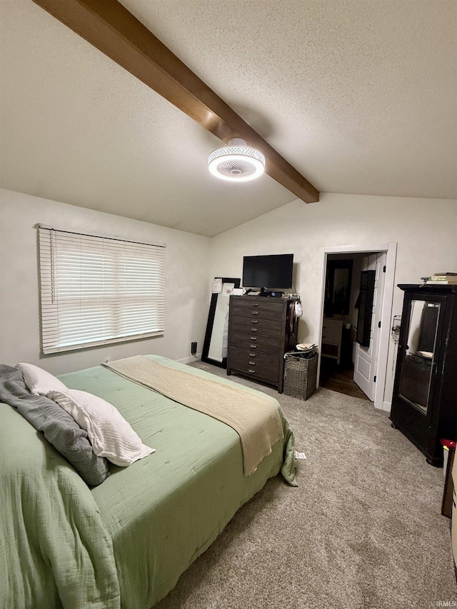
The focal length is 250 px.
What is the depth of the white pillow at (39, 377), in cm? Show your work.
Endpoints: (18, 363), (66, 390)
Physical span ≈ 35.2 cm
Span in the image = √((66 − 18)² + (390 − 363)²) = 55 px
Depth = focal length × physical span ÷ span in the image = 250 × 35.2 ÷ 55 = 160.0 cm
